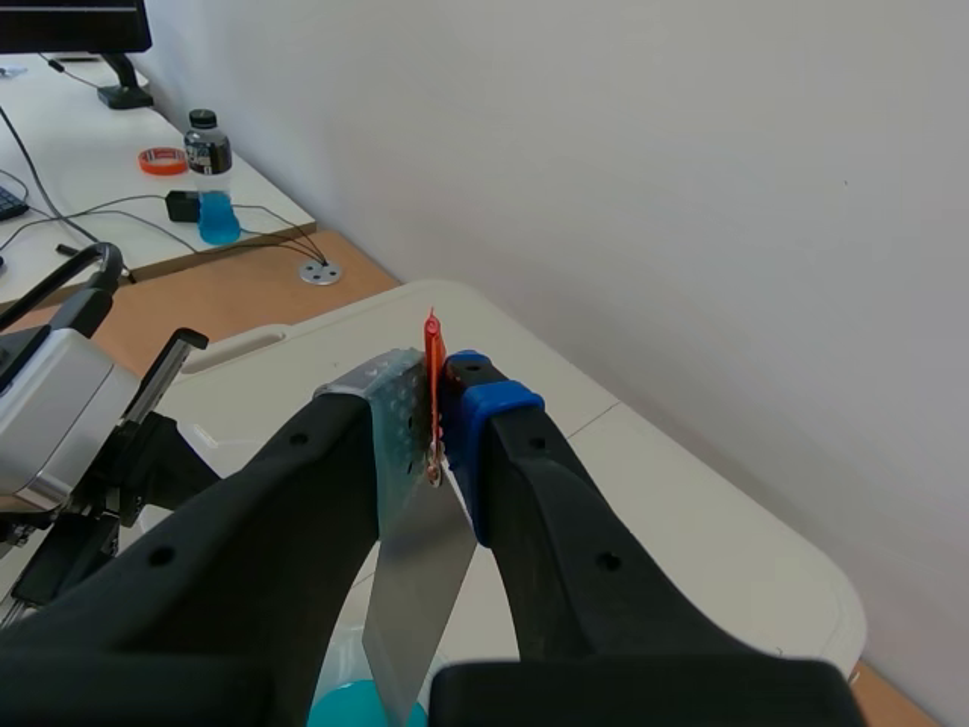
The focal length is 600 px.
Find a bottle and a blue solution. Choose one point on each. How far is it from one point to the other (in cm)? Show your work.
Bottle: at (206, 144), depth: about 93.0 cm
Blue solution: at (220, 227), depth: about 104.5 cm
Gap across the image: about 11.1 cm
Depth gap = 104.5 - 93.0 = 11.5 cm
Total distance = sqrt(gap across the image^2 + depth gap^2) = sqrt(11.1^2 + 11.5^2) = 16.0 cm
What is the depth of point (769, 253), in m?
0.572
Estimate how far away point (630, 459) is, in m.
0.541
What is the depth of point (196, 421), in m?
0.494
